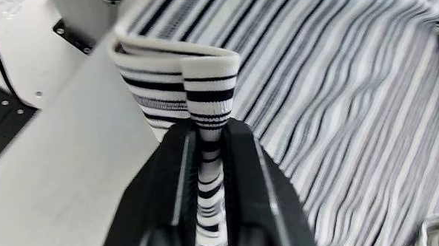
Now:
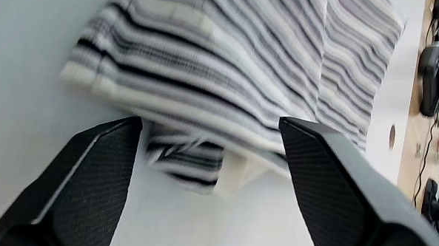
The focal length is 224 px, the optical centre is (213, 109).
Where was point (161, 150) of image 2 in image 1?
moved
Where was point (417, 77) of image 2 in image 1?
out of view
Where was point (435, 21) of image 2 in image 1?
out of view
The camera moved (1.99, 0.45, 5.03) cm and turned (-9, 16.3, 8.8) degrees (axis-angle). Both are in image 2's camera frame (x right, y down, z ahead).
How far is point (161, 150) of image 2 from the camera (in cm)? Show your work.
In image 1: it moved, so can't triangulate
Depth by eye ≈ 10.2 cm
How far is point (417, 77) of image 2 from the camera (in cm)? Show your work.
In image 1: out of view, so can't triangulate
Depth by eye ≈ 56.6 cm
